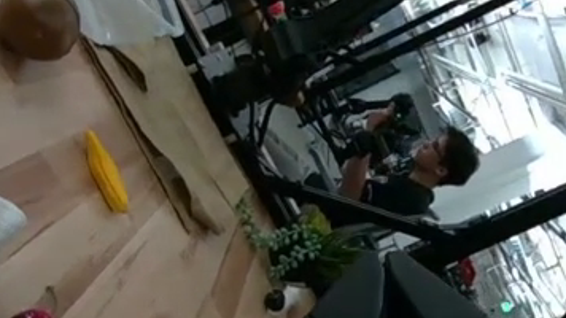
> ok so pixel (58, 188) and pixel (488, 99), which one is further away from the camera in this shot
Answer in a sentence.
Of the pair pixel (58, 188) and pixel (488, 99), the one farther out is pixel (488, 99).
> Guess how far pixel (54, 62) is from the lens. (Unit: centimeters) Answer in a sentence.
From the viewpoint of this photo, pixel (54, 62) is 43.2 cm away.
> Out of pixel (434, 232) and pixel (209, 166), which is closer in? Answer in a sentence.
Between pixel (434, 232) and pixel (209, 166), the lens is nearest to pixel (209, 166).
> Range to pixel (21, 32)? (Unit: centimeters) Answer in a sentence.
The camera sees pixel (21, 32) at a depth of 37.6 cm.
> Is pixel (172, 18) more than 110 cm from where the picture was taken?
no
> Using depth, how far is pixel (21, 32) from pixel (488, 99)? (Unit: centimeters) Answer in a sentence.
Pixel (21, 32) and pixel (488, 99) are 475.7 cm apart.
